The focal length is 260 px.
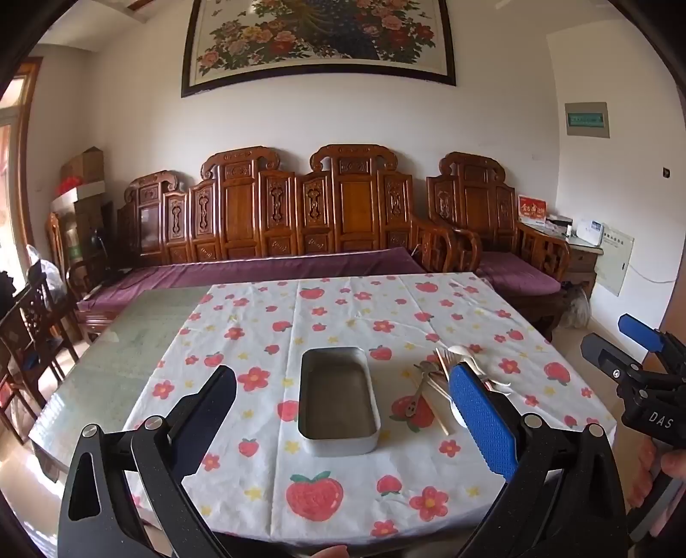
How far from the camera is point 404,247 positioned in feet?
5.16

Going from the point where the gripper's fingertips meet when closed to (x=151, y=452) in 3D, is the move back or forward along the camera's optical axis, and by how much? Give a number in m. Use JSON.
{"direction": "back", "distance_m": 0.081}

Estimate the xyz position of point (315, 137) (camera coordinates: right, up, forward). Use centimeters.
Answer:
(-16.4, 93.1, 139.2)

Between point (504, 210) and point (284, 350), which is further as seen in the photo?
point (504, 210)

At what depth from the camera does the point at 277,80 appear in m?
1.21

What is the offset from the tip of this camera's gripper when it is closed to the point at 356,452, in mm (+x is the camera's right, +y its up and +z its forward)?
(21, -205, 214)

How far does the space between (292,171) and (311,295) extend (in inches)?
39.52

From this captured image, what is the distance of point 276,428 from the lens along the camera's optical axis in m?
0.40

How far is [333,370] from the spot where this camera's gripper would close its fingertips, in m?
0.41

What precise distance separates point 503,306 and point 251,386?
75.7 cm

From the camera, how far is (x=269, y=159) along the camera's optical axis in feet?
4.56

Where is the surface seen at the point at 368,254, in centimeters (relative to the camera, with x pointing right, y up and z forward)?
(14.4, 21.3, 147.6)

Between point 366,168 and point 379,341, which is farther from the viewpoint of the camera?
point 366,168

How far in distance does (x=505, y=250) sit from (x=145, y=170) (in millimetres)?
2625

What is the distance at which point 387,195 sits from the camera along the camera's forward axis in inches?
58.78

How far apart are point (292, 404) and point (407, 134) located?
63.31 inches

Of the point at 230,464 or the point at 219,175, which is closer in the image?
the point at 230,464

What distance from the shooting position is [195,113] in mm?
1228

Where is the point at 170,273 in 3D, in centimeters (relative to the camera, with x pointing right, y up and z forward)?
(-102.9, 11.3, 133.9)

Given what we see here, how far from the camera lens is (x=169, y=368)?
19.99 inches

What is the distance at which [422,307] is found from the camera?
0.75 metres

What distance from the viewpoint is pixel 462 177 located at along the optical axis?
147.3 centimetres

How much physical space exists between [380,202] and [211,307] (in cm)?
113.3

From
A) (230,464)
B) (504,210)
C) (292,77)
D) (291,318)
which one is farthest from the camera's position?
(504,210)

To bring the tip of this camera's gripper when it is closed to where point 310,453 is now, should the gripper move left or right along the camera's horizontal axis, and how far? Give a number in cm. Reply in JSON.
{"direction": "left", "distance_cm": 5.0}

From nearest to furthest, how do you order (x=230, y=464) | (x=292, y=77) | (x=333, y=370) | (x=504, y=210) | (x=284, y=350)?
(x=230, y=464)
(x=333, y=370)
(x=284, y=350)
(x=292, y=77)
(x=504, y=210)

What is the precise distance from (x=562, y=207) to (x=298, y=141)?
2.11 meters
